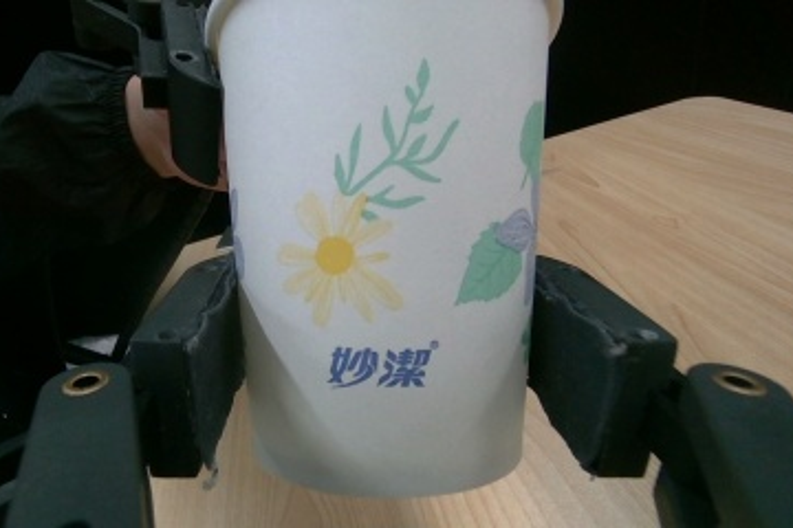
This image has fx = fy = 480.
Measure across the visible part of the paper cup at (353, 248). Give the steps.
Actual span ≈ 4.8 cm
Edge pixels: (236, 248), (534, 248)
Span in the image = 534 − 236 = 298 px
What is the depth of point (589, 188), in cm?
39.7
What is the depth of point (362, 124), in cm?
6.5
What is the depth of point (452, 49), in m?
0.06
